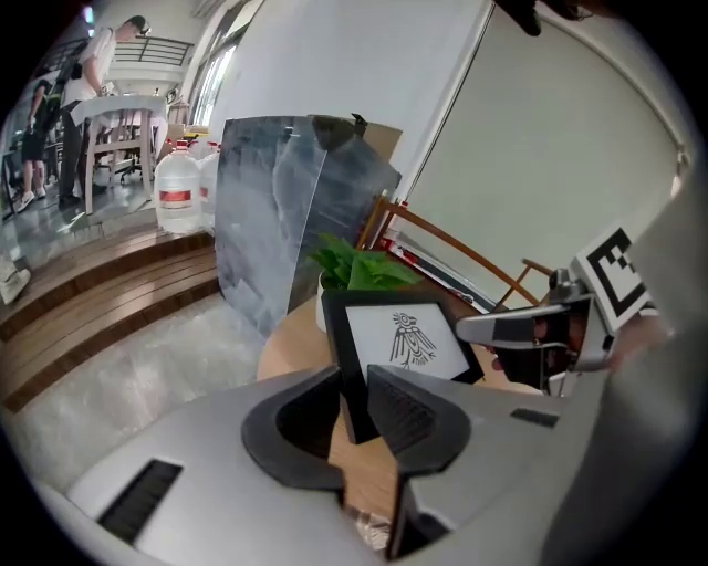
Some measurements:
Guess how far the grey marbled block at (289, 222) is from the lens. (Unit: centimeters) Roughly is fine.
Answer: 35
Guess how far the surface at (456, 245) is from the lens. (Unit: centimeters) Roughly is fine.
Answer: 46
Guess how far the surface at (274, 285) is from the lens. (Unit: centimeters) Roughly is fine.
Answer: 46
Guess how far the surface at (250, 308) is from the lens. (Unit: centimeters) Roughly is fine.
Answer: 61
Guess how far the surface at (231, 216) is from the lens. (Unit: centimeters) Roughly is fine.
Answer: 47
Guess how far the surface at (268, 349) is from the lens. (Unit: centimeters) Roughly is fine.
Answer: 24
